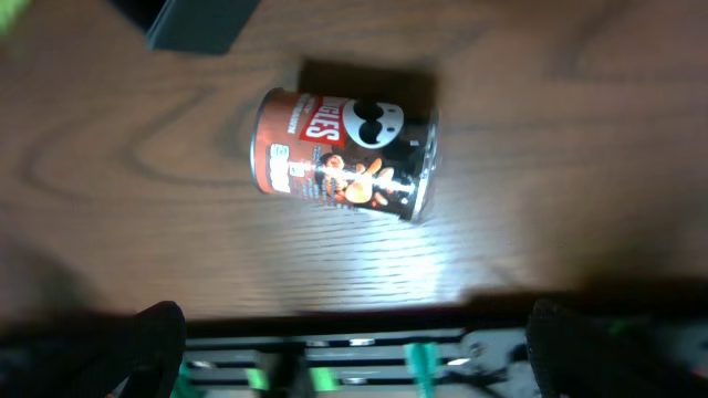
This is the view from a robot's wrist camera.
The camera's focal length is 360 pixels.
How far forward of the tool tip is the small snack can, along the tool axis? Tell me briefly.
The small snack can: 116 millimeters.
What left/right and up/down correction puts the small snack can dead ahead of the jaws? Answer in a sentence.
Slide 5 millimeters left and 13 millimeters up.
